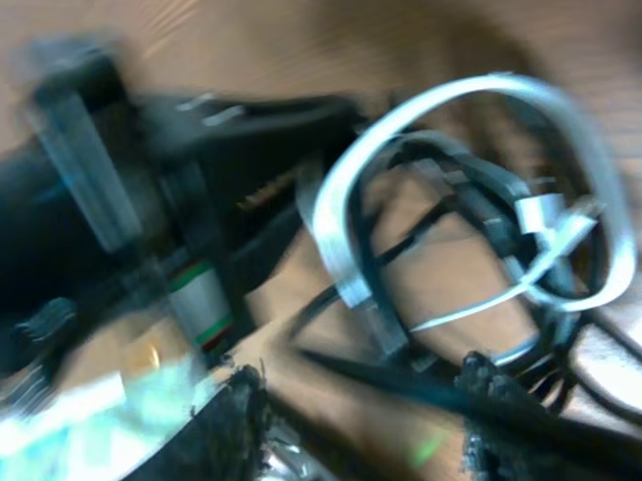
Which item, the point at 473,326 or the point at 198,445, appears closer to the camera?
the point at 198,445

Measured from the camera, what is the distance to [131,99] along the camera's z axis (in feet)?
0.348

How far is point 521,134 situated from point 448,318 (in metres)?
0.106

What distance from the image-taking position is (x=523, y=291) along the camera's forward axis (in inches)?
7.22

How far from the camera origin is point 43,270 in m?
0.110

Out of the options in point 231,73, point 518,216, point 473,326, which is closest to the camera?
point 518,216

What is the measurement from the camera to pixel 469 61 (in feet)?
0.608

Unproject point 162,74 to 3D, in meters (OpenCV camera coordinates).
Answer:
(-0.180, -0.190, 0.513)

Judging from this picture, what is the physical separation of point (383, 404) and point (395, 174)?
0.552ft

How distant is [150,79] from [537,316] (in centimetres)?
52.6

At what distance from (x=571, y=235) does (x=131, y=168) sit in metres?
0.156

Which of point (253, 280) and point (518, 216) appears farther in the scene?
point (518, 216)

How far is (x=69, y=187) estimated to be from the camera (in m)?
0.107

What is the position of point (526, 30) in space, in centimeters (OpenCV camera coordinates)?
(7.9, -8.1, 16.2)

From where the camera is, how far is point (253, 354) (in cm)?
50.4

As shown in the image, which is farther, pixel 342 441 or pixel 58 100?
pixel 342 441

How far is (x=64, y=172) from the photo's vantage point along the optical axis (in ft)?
0.343

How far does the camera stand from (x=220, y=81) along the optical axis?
0.392 metres

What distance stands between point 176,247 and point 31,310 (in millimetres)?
36

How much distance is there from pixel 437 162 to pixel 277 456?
36.7 centimetres

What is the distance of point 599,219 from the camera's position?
0.515ft

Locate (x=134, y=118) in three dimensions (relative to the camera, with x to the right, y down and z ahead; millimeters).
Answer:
(-44, -29, 107)

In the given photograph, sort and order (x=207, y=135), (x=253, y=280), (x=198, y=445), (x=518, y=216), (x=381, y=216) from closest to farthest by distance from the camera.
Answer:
(x=198, y=445) < (x=207, y=135) < (x=253, y=280) < (x=518, y=216) < (x=381, y=216)
